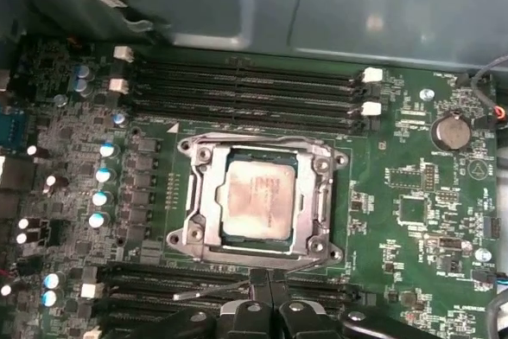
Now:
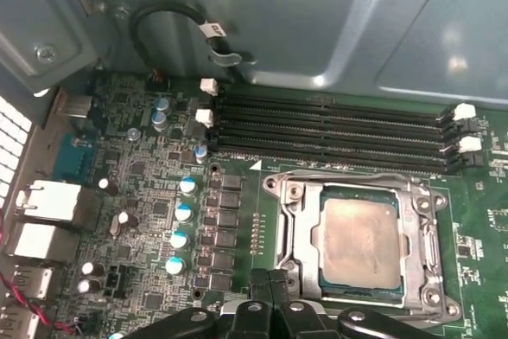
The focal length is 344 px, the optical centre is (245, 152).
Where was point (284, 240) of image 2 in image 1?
[193, 198]
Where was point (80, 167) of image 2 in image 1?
[12, 134]
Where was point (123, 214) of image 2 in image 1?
[51, 177]
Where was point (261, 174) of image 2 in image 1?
[177, 136]
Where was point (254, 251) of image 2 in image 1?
[168, 206]
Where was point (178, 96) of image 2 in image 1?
[101, 60]
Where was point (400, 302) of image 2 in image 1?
[288, 249]
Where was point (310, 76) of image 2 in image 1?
[227, 37]
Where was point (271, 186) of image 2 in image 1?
[186, 147]
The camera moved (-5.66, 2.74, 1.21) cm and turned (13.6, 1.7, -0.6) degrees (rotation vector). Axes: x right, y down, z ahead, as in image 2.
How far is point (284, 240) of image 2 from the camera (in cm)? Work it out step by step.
In image 1: (193, 198)
Lens distortion: small
Corrected for the turn = (193, 198) rotated by (-13.6, -1.7, 0.6) degrees = (178, 285)
Shift in x = 178 − 284 = -106 px
Pixels from centre = 178 − 245 = -67 px
Depth = (focal length × move right − pixels from centre × move ahead) / shift = (344 × (-5.66) − (-67) × 1.21) / (-106) = (-1947.04 − (-81.07)) / (-106) = -1865.97 / (-106) = 17.6 cm
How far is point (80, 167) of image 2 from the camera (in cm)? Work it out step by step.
In image 1: (12, 134)
Lens distortion: small
Corrected for the turn = (12, 134) rotated by (-13.6, -1.7, 0.6) degrees = (-7, 214)
Shift in x = -7 − 80 = -87 px
Pixels from centre = -7 − 245 = -252 px
Depth = (focal length × move right − pixels from centre × move ahead) / shift = (344 × (-5.66) − (-252) × 1.21) / (-87) = (-1947.04 − (-304.92)) / (-87) = -1642.12 / (-87) = 18.9 cm
